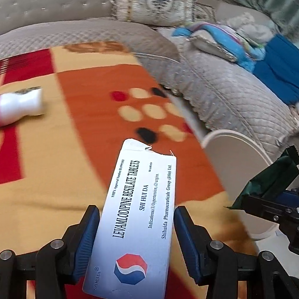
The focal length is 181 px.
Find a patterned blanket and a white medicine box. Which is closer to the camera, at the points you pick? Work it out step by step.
Patterned blanket: pixel (36, 181), depth: about 18.4 cm
White medicine box: pixel (136, 225), depth: about 10.2 cm
Compare the depths: 10.2 < 18.4
Closer to the camera: white medicine box
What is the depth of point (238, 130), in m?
0.715
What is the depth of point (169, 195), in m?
0.114
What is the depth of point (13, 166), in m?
0.187
